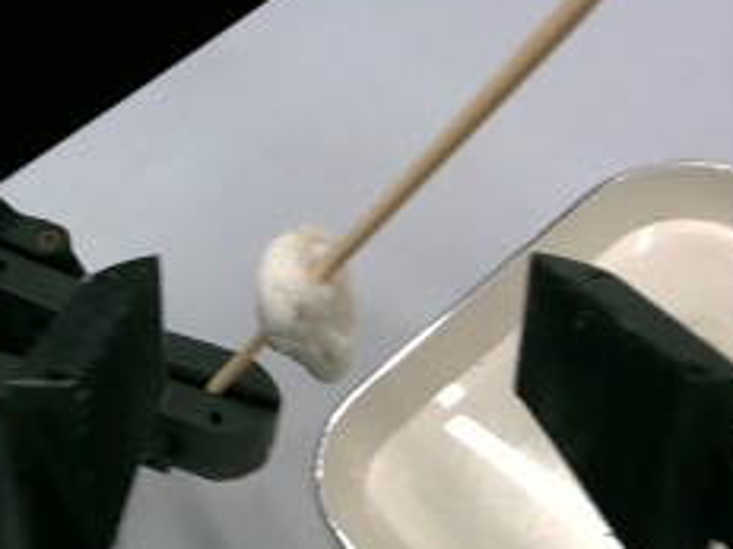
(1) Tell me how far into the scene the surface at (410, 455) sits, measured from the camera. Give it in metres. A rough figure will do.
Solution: 0.20 metres
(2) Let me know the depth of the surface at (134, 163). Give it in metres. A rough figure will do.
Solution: 0.40 metres
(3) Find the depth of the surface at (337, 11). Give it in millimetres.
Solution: 440 millimetres
